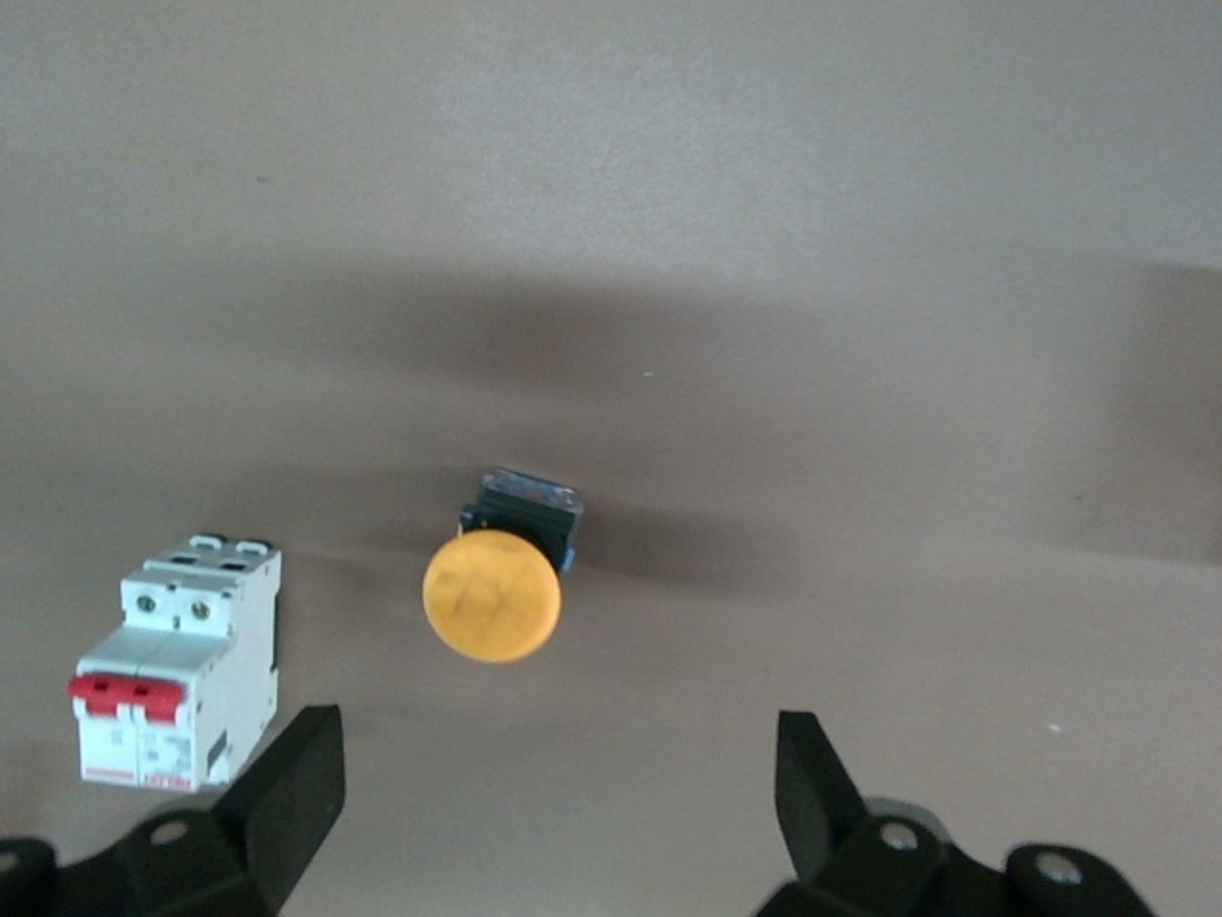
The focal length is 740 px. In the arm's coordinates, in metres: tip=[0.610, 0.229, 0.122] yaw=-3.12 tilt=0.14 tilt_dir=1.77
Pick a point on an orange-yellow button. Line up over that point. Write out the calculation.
Orange-yellow button: pixel (493, 595)
Spot straight below the gripper: (575, 559)
Gap right in the image: about -0.022 m
Gap up in the image: about 0.011 m, after correcting for the viewing angle (in raw pixels, the point is below the landing spot)
Image right, in the arm's axes = (cos(yaw), sin(yaw)) = (cos(-3.12), sin(-3.12)) = (-1.000, -0.022)
Image up, in the arm's axes = (-sin(yaw), cos(yaw)) = (0.022, -1.000)
Move = gap right * image right + gap up * image up = -0.022 * (-1.000, -0.022) + 0.011 * (0.022, -1.000) = (0.022, -0.011) m
Goal = tip + move = (0.610, 0.229) + (0.022, -0.011) = (0.632, 0.218) m
Length of the move = sqrt(0.022^2 + (-0.011)^2) = 0.025 m
Lined up before moving (within 0.02 m)? 0.025 >= 0.02, so no
